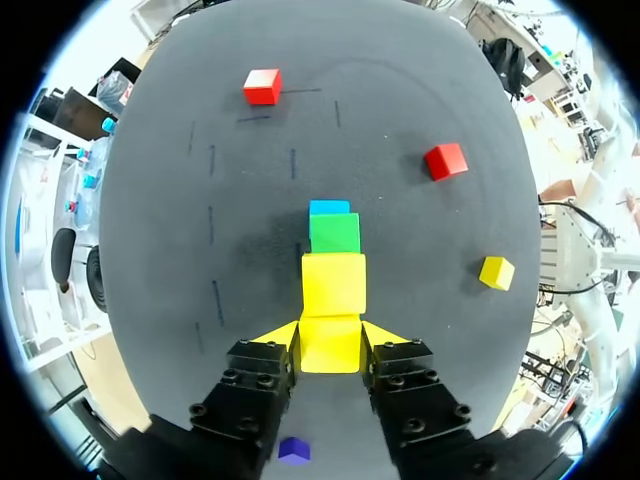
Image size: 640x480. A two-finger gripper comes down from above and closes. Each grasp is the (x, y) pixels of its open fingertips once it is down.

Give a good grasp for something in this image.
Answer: [[438, 136], [440, 198]]

